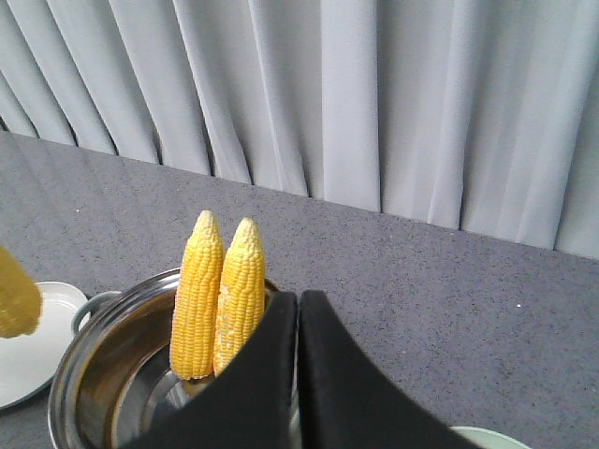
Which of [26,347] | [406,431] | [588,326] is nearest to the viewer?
[406,431]

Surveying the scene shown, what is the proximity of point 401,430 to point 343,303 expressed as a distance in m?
0.59

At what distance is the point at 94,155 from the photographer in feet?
3.36

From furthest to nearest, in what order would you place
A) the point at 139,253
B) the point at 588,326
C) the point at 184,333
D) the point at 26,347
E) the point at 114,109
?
1. the point at 114,109
2. the point at 139,253
3. the point at 26,347
4. the point at 588,326
5. the point at 184,333

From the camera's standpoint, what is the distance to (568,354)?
54.3 cm

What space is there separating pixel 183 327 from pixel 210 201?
1.301 feet

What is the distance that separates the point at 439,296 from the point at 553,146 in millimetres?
237

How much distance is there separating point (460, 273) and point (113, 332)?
0.46 metres

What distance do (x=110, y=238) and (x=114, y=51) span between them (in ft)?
1.09

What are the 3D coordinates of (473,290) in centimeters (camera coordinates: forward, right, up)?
(63.1, 23.6, -10.9)

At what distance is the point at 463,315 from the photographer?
603mm

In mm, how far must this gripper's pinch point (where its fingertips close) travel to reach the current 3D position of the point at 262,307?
359

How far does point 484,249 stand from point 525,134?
0.19 meters

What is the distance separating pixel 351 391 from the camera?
0.07m

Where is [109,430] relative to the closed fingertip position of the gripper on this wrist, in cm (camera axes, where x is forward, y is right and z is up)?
(32.8, -18.3, -18.2)

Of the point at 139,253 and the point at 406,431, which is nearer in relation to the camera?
the point at 406,431

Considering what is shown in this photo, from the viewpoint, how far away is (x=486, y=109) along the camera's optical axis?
1.915 ft

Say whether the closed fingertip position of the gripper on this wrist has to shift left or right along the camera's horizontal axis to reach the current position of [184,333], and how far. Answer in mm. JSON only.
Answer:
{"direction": "left", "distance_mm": 118}

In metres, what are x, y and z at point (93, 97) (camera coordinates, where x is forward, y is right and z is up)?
(0.910, -0.402, 0.221)

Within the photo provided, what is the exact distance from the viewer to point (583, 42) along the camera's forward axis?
47.3cm

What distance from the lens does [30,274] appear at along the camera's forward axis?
0.76 meters

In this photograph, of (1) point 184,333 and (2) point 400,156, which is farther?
(2) point 400,156

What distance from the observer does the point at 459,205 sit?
691 mm

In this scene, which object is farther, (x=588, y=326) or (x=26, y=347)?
(x=26, y=347)

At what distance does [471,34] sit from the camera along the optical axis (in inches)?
20.49

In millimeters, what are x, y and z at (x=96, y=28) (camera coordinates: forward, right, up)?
(803, -349, 315)

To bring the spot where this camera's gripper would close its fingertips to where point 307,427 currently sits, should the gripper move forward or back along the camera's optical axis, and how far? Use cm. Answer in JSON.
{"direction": "back", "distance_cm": 3.1}
